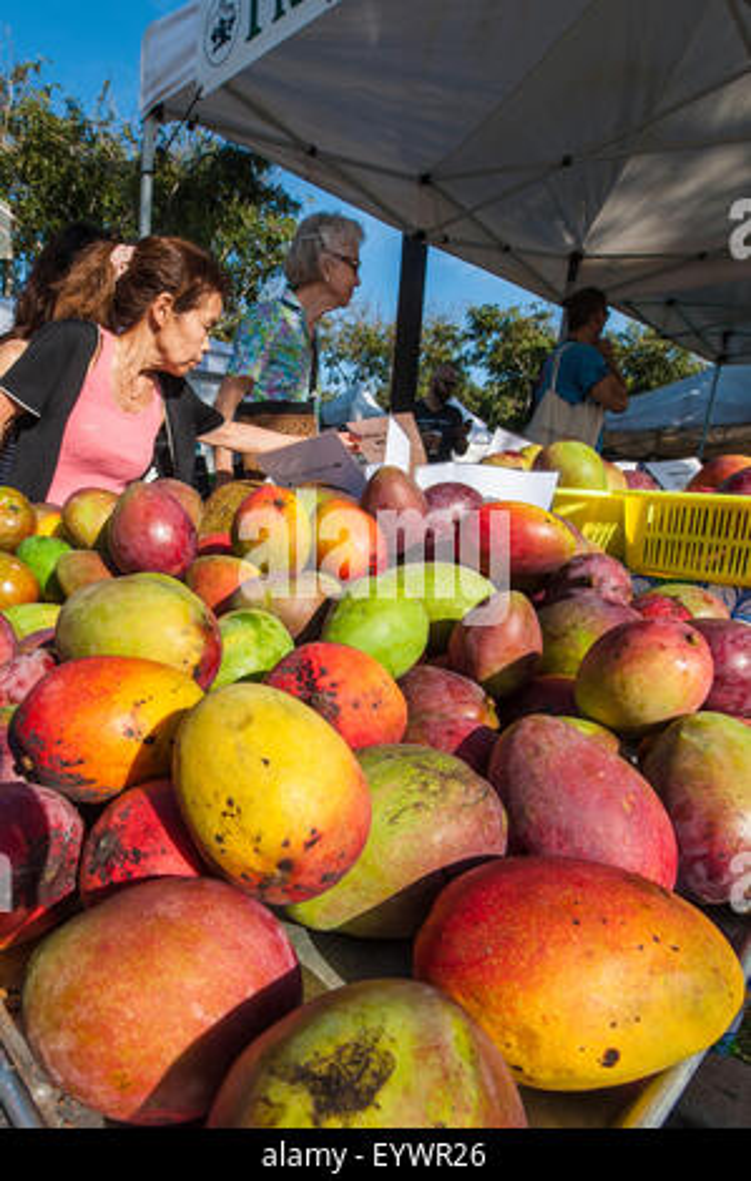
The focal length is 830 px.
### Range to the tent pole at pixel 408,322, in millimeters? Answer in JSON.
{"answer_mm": 3865}

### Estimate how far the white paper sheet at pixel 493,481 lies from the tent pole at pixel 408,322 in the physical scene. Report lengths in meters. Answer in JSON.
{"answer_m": 2.680}

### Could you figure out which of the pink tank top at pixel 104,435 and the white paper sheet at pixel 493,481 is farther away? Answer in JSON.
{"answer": "pink tank top"}

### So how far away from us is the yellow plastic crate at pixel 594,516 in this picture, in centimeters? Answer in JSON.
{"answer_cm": 160.8}

